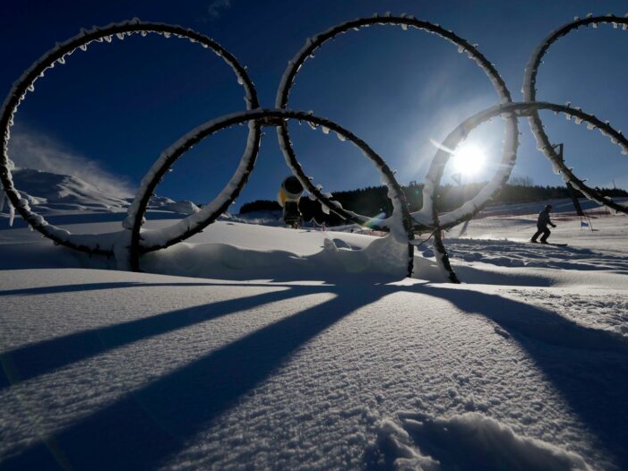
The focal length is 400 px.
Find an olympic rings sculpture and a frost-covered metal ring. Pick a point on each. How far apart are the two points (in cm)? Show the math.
Olympic rings sculpture: at (403, 218), depth ≈ 314.1 cm
Frost-covered metal ring: at (219, 205), depth ≈ 311.7 cm
Offset across the image ≈ 144.3 cm
Depth offset = 314.1 - 311.7 = 2.4 cm
Distance = √(offset across the image² + depth offset²) = √(144.3² + 2.4²) = 144.3 cm
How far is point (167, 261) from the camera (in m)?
2.998
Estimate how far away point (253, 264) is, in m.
2.915
